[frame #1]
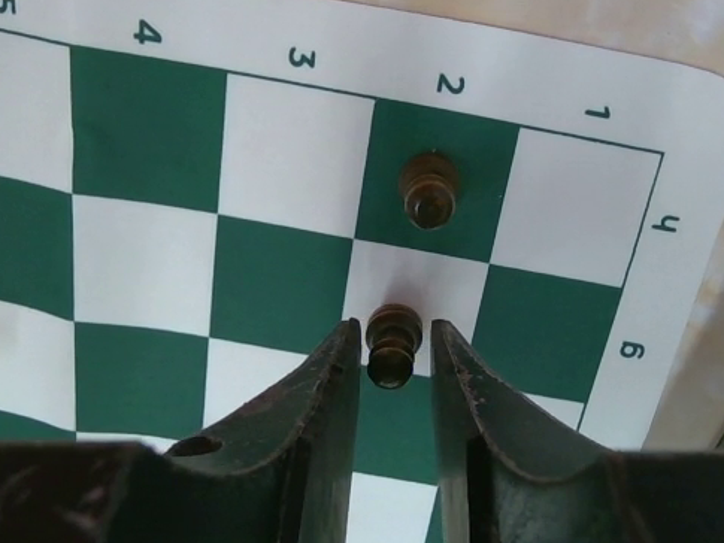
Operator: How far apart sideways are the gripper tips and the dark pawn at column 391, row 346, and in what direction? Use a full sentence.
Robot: Measured left/right from the fingertips, the dark pawn at column 391, row 346 sits 1 mm left.
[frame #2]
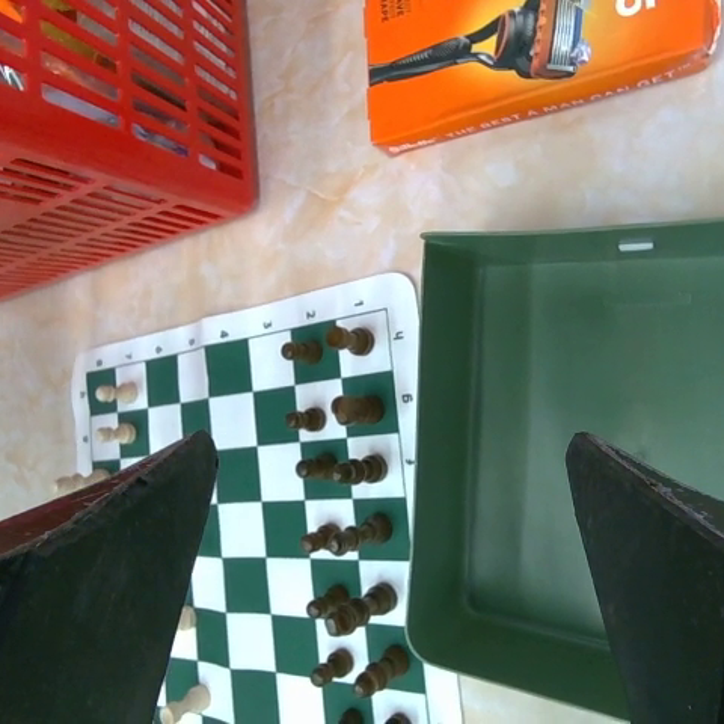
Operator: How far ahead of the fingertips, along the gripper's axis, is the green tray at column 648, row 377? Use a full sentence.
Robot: The axial distance from the jaws to the green tray at column 648, row 377 is 96 mm.
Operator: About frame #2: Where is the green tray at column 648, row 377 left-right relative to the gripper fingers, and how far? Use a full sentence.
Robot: The left/right gap between the gripper fingers and the green tray at column 648, row 377 measures 120 mm right.
